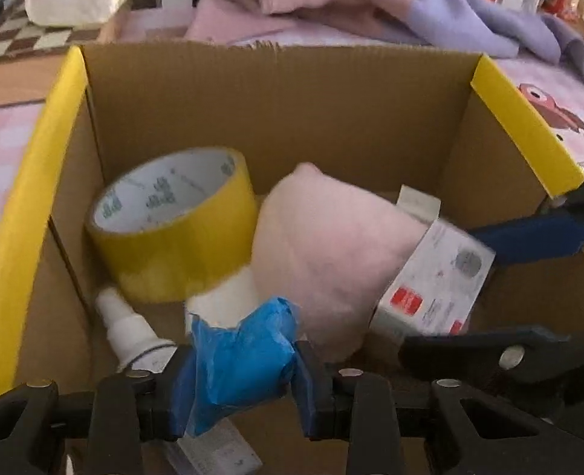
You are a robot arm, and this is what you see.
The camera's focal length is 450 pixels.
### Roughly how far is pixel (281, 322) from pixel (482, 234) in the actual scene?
Looks like 9 centimeters.

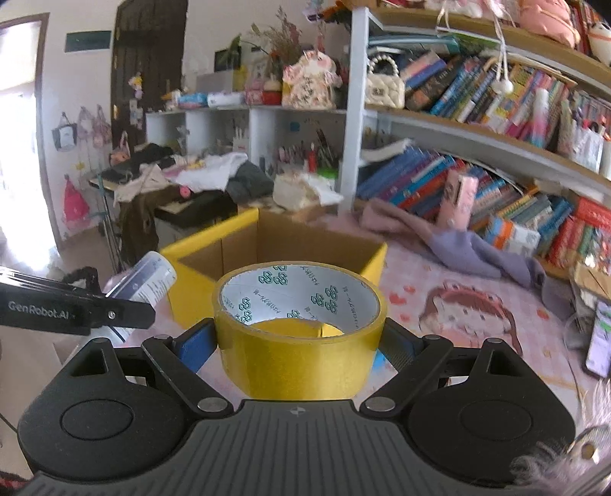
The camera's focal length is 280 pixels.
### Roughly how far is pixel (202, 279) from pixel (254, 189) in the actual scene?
Looks like 61 centimeters.

